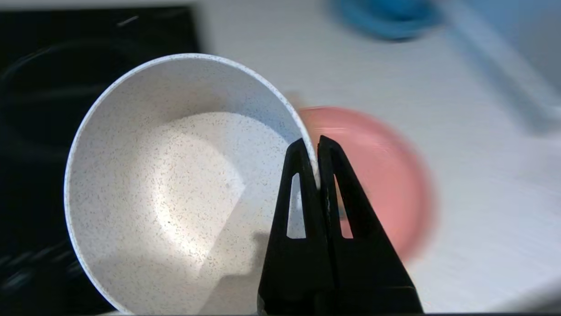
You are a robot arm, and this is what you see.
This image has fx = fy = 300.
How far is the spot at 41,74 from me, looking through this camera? Its depth is about 14.4 in.
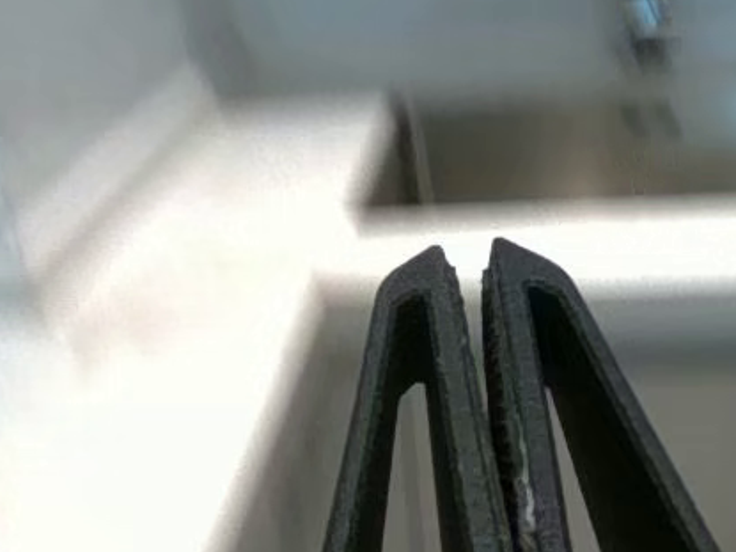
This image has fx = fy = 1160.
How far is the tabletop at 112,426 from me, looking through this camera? Its depth is about 22.7 in.
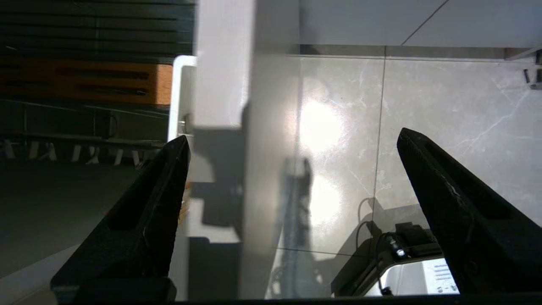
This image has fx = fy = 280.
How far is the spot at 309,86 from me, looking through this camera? Its depth is about 32.7 in.
